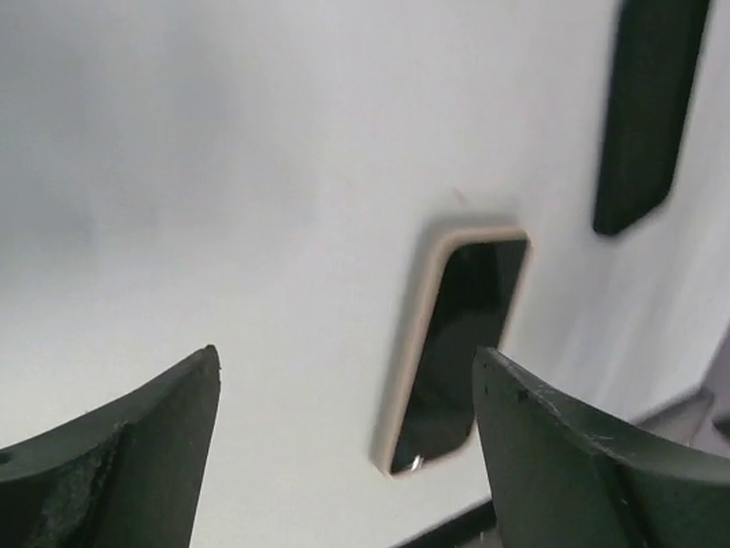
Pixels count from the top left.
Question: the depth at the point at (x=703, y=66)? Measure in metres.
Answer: 0.357

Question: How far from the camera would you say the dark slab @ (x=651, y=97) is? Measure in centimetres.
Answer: 32.3

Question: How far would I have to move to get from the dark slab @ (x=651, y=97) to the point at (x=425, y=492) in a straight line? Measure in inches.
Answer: 11.3

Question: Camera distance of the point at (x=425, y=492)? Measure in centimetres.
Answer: 35.7

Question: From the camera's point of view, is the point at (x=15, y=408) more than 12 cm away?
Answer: Yes.

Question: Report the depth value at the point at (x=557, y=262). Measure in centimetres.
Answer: 34.2

